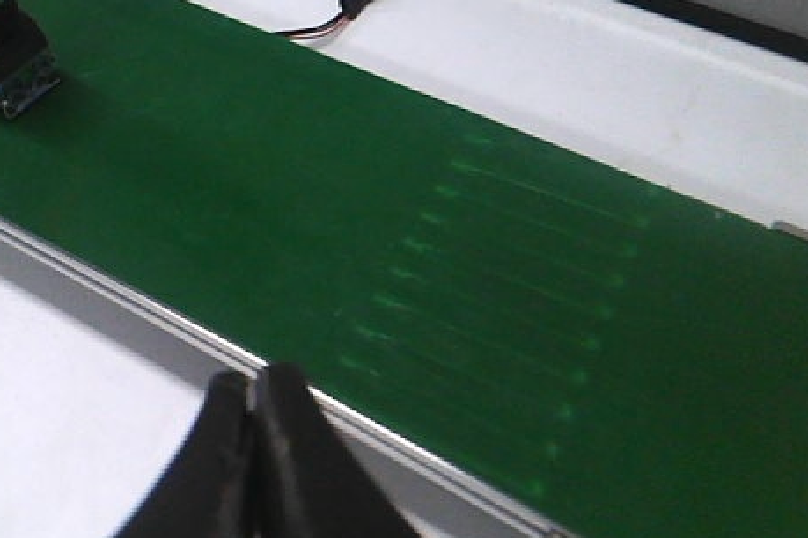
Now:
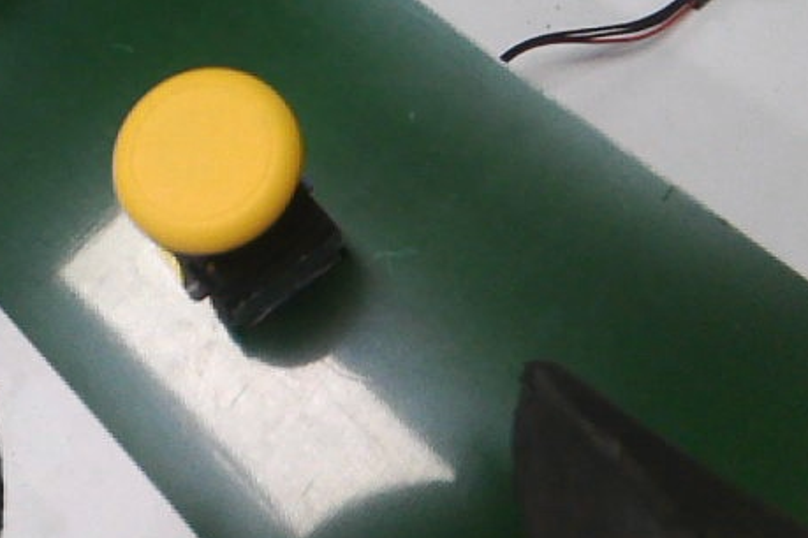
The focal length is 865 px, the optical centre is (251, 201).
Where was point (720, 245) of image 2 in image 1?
[358, 80]
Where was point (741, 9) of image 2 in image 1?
[375, 16]
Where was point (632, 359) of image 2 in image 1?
[324, 138]
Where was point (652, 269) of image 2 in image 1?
[327, 98]
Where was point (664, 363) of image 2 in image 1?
[340, 137]
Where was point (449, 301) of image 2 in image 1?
[223, 133]
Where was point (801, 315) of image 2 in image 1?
[403, 102]
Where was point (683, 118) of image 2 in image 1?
hidden
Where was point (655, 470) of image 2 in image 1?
on the gripper
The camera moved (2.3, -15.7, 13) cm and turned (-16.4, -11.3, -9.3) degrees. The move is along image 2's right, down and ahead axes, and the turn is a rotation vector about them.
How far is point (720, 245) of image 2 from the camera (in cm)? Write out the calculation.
Same point in image 1: (358, 80)
Lens distortion: small
With the camera's turn undone = (358, 80) rotated by (16.4, 11.3, 9.3) degrees = (599, -166)
Parallax in y = -166 - 245 = -411 px
Pixels from centre = -166 - 201 = -367 px
Depth = (focal length × move down - pixels from centre × move ahead) / parallax = (865 × (-15.7) - (-367) × 13) / (-411) = (-13580.5 - (-4771)) / (-411) = -8809.5 / (-411) = 21.4 cm
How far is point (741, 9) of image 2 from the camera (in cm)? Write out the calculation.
Same point in image 1: (375, 16)
Lens distortion: small
With the camera's turn undone = (375, 16) rotated by (16.4, 11.3, 9.3) degrees = (638, -244)
Parallax in y = -244 - 9 = -253 px
Pixels from centre = -244 - 201 = -445 px
Depth = (focal length × move down - pixels from centre × move ahead) / parallax = (865 × (-15.7) - (-445) × 13) / (-253) = (-13580.5 - (-5785)) / (-253) = -7795.5 / (-253) = 30.8 cm
